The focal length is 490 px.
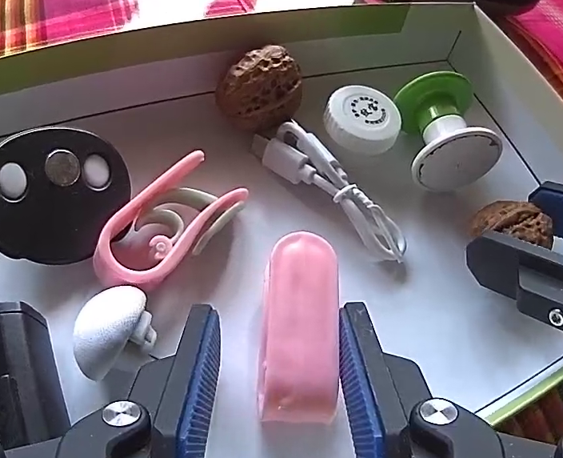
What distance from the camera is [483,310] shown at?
6.08 inches

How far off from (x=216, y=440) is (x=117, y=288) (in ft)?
0.156

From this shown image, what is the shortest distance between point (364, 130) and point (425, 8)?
0.071m

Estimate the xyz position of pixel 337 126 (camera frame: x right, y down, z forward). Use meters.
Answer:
(0.019, -0.034, 0.162)

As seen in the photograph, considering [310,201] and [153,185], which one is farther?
[310,201]

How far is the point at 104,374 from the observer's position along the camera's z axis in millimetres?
116

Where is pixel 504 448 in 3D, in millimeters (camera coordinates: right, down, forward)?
(39, 39, 74)

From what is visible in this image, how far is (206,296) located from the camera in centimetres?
14.3

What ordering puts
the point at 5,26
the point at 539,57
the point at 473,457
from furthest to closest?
1. the point at 539,57
2. the point at 5,26
3. the point at 473,457

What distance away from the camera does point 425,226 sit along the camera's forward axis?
168mm

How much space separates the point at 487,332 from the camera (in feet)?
0.494

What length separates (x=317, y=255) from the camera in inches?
4.97

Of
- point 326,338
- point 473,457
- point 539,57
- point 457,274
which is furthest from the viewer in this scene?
point 539,57

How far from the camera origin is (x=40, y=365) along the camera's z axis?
0.107 m

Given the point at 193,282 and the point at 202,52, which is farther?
the point at 202,52

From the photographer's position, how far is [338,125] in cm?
16.1

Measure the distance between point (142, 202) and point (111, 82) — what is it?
5.8 cm

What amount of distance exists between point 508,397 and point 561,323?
38 mm

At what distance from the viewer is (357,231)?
0.535 ft

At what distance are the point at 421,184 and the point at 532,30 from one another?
18.4cm

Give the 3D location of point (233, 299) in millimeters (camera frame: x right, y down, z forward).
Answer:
(-14, 21, 144)

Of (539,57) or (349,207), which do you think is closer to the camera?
(349,207)

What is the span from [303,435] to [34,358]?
0.237 ft
